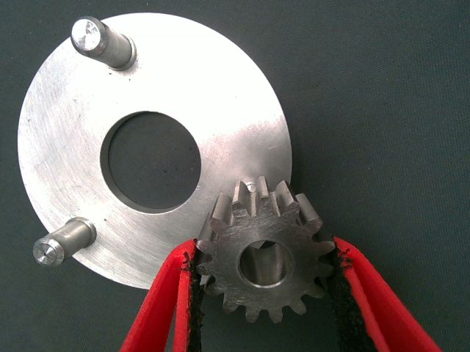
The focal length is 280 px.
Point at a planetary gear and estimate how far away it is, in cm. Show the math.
Location: (253, 294)
Edge pixels: (209, 224), (324, 278)
Apparent span = sqrt((324 - 209)**2 + (278 - 224)**2) = 127 px
True span ~ 3.9 cm
Distance = focal length * true span / apparent span = 280 * 3.9 / 127 = 8.6 cm
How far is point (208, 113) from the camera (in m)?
0.13
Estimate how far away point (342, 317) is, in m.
0.07
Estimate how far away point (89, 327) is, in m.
0.17
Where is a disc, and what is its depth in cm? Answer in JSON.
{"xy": [74, 140], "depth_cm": 13.8}
